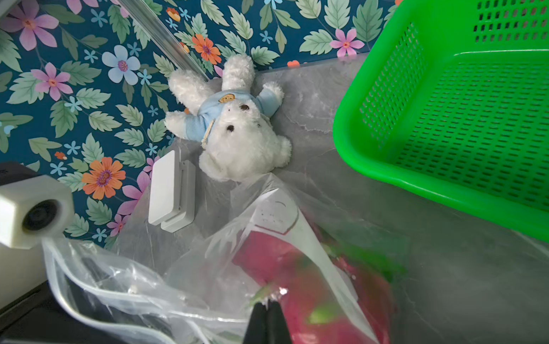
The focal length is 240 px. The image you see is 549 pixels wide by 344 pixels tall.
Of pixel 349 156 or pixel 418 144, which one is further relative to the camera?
pixel 418 144

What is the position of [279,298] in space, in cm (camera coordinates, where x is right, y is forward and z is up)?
(0.3, 14.5, -7.3)

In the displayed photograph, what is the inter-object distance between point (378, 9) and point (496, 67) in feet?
0.570

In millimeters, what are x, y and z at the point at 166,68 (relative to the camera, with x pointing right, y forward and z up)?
(-317, 684, 280)

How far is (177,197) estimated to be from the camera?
17.18 inches

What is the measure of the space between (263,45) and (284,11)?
0.095 m

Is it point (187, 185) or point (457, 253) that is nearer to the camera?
point (457, 253)

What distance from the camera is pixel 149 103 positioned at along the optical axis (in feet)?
2.158

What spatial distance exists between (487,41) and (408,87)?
10.1cm

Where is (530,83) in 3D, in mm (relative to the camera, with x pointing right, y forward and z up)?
(281, 286, 90)

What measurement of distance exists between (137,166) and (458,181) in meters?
0.700

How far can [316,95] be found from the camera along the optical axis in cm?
45.0

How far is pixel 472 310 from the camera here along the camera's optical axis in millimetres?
220

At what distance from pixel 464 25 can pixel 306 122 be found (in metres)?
0.228

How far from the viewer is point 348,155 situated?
243mm

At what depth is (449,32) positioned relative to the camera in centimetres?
32.7

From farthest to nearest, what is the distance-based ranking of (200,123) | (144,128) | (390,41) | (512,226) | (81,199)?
(144,128) > (81,199) > (200,123) > (390,41) > (512,226)

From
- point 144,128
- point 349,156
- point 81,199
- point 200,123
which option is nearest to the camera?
point 349,156

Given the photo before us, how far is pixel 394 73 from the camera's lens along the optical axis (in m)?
0.305

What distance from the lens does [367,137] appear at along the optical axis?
11.34 inches

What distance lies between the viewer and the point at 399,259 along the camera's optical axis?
0.865ft

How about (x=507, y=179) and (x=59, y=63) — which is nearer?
(x=507, y=179)

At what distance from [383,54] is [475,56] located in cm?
14.4
